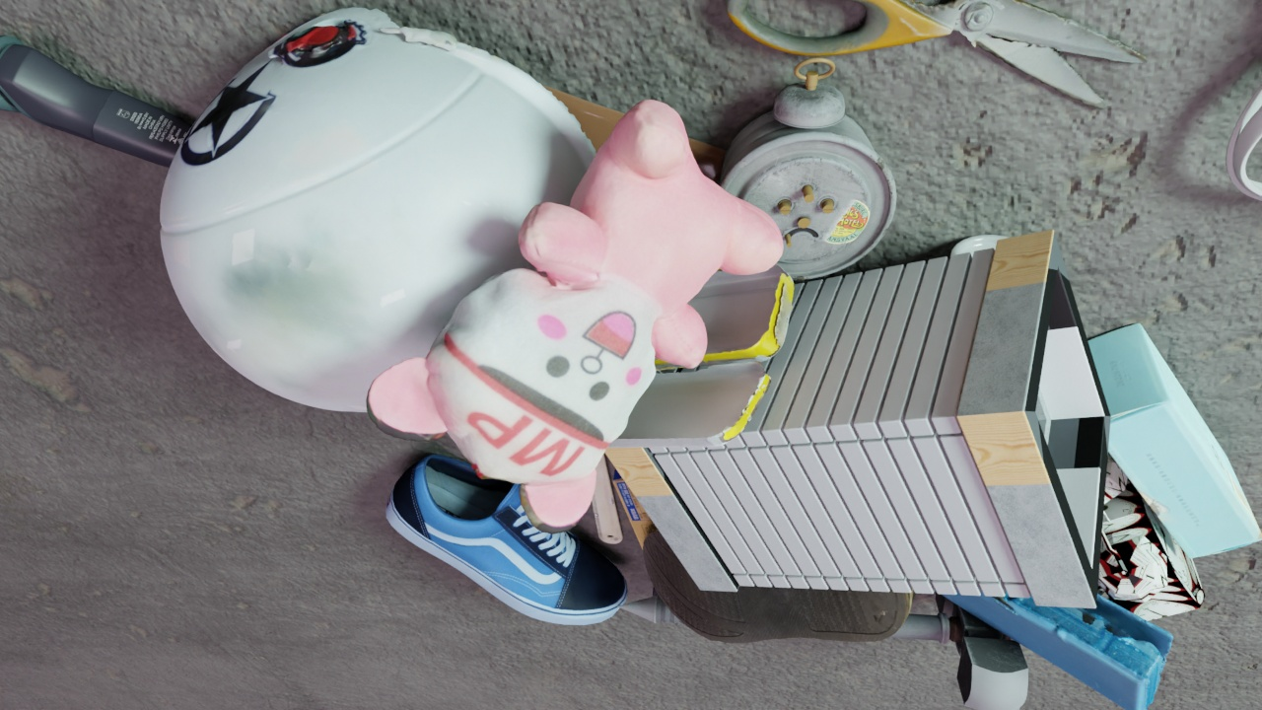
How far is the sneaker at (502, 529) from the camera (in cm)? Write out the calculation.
Edges: (401, 474), (615, 613)
Actual size across the line of sight ≈ 22.7 cm
Size in the image = √((615 − 401)² + (613 − 474)²) = 255 px
Focal length ≈ 900 px
Distance from the camera = focal length × actual size ÷ size in the image = 900 × 22.7 ÷ 255 = 80.1 cm
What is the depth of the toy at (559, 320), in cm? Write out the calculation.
Edges: (682, 118), (392, 432)
Actual size across the line of sight ≈ 22.2 cm
Size in the image = √((682 − 392)² + (432 − 118)²) = 427 px
Distance from the camera = focal length × actual size ÷ size in the image = 900 × 22.2 ÷ 427 = 46.8 cm
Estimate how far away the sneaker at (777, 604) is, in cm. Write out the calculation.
Edges: (643, 554), (904, 621)
Actual size across the line of sight ≈ 20.6 cm
Size in the image = √((904 − 643)² + (621 − 554)²) = 269 px
Distance from the camera = focal length × actual size ÷ size in the image = 900 × 20.6 ÷ 269 = 68.9 cm
